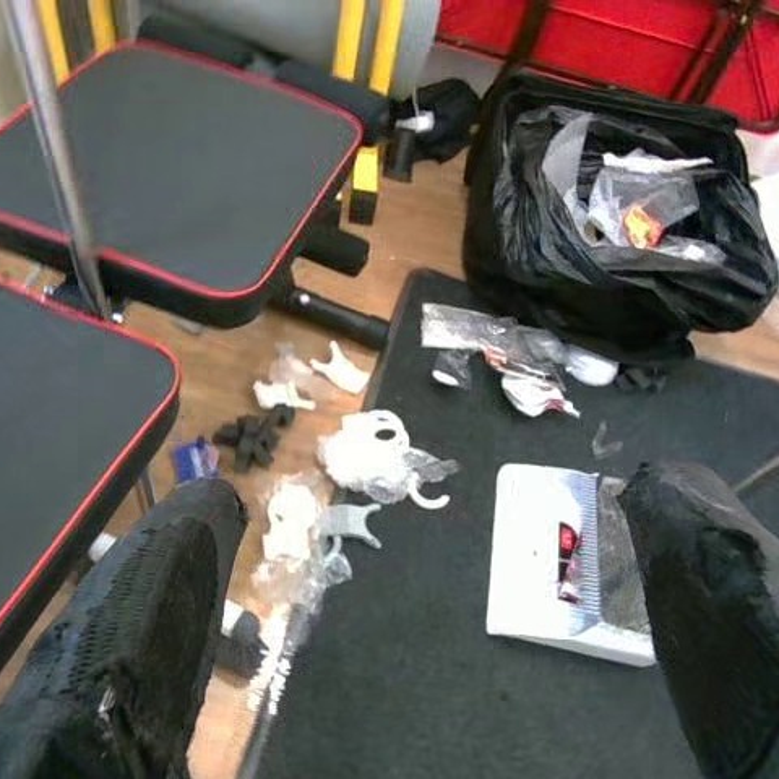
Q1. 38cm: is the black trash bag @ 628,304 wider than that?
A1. yes

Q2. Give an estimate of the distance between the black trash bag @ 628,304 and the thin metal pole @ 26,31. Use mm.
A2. I'd say 871mm.

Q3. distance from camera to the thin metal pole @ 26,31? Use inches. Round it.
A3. I'd say 14in.

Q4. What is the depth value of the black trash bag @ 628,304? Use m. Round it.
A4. Around 1.02m.

